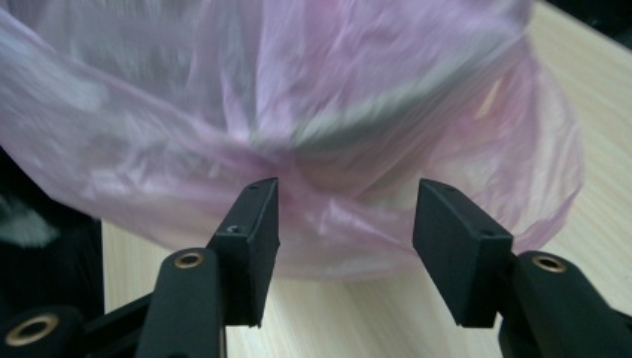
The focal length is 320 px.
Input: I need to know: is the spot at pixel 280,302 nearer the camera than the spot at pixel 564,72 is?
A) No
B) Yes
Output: B
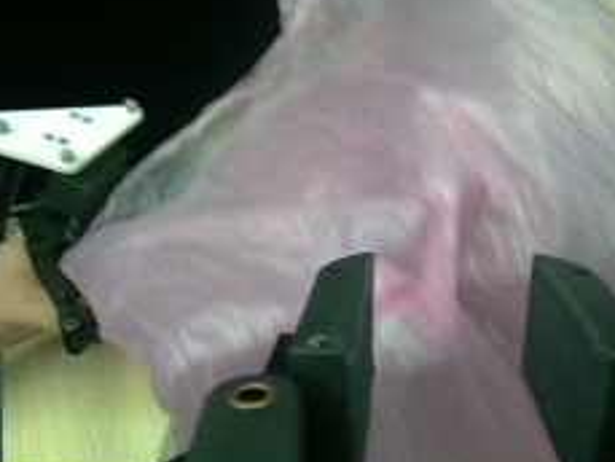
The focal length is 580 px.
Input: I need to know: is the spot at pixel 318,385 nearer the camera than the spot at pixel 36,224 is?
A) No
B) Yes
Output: B
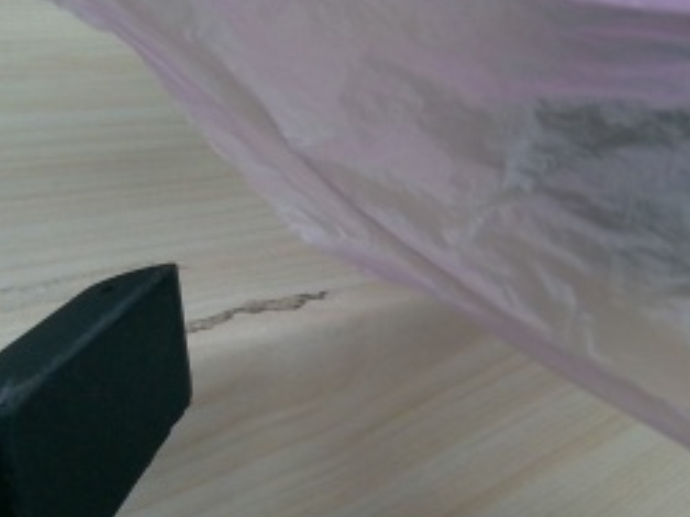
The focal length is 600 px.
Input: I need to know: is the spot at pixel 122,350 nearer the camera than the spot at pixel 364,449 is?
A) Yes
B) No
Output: A
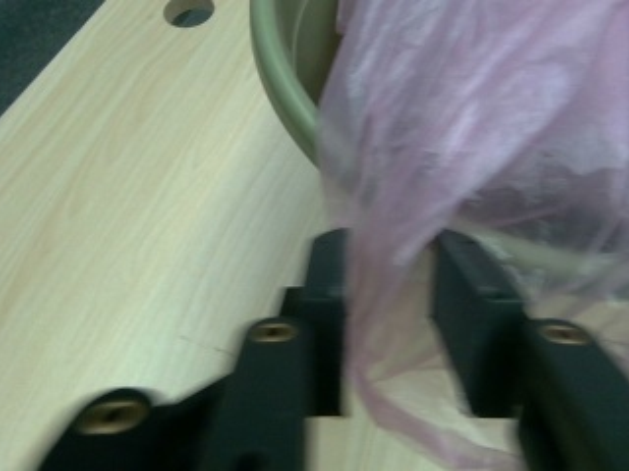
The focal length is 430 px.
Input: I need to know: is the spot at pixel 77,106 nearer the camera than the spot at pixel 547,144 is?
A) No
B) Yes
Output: A
